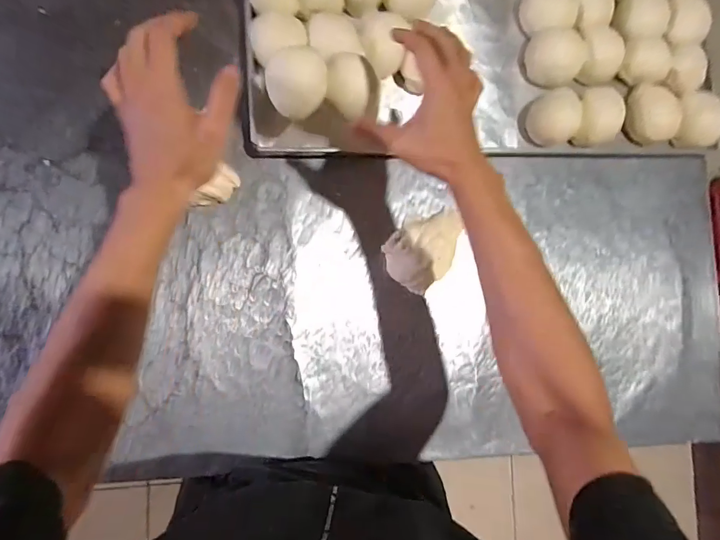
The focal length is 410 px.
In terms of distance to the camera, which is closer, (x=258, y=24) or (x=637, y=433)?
(x=258, y=24)

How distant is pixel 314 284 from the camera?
557mm

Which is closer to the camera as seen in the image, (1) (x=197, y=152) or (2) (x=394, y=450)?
(1) (x=197, y=152)

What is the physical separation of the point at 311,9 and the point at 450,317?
46.4 cm

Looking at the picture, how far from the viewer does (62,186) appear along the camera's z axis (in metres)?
0.52

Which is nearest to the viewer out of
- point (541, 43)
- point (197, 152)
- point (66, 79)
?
point (197, 152)

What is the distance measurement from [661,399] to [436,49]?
606mm

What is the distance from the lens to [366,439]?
0.55 m

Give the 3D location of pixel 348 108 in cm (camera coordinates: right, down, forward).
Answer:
(-1.3, -18.6, 46.7)

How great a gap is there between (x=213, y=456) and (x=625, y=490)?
0.46m

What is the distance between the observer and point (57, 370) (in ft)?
0.98

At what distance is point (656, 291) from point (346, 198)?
1.640ft

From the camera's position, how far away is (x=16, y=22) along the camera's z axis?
529 millimetres

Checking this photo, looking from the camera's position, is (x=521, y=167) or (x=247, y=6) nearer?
(x=247, y=6)

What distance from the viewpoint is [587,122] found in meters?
0.59

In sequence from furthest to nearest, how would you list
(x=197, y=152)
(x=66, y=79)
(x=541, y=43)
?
(x=541, y=43), (x=66, y=79), (x=197, y=152)

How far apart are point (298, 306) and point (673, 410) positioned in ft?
1.95

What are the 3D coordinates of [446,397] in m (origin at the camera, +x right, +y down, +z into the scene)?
(0.122, 0.179, 0.572)

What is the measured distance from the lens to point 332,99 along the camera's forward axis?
0.47 metres

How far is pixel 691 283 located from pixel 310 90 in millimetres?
638

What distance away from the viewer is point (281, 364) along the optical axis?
1.779 feet

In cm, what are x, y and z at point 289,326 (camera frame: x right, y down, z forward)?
(-9.4, 7.6, 54.5)

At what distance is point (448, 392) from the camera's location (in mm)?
573
